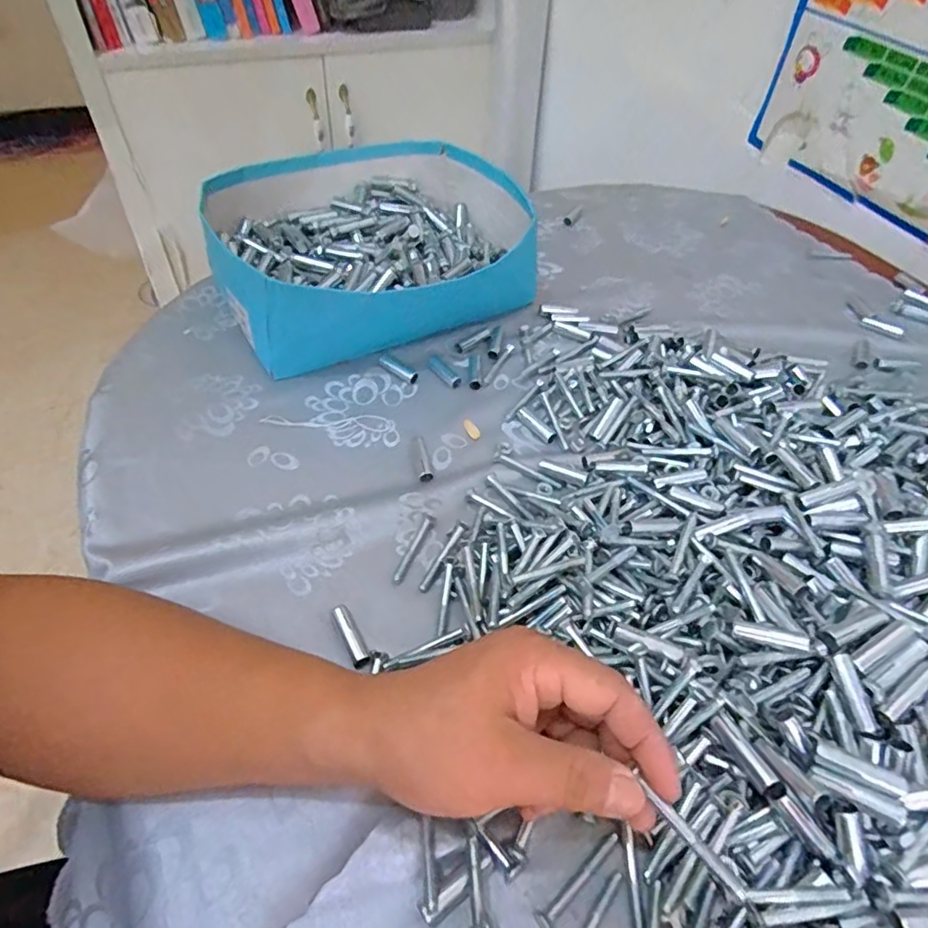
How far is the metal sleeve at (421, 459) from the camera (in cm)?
45.1
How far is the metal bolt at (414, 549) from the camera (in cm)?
40.0
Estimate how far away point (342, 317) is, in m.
0.533
